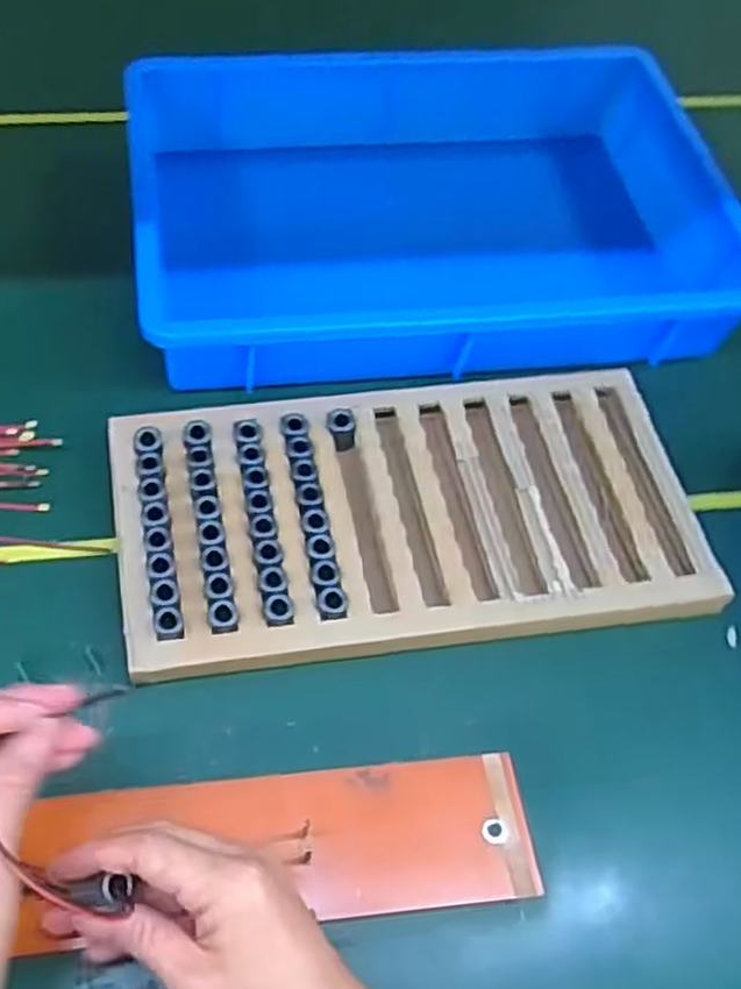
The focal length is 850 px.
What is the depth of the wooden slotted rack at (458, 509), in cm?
53.6
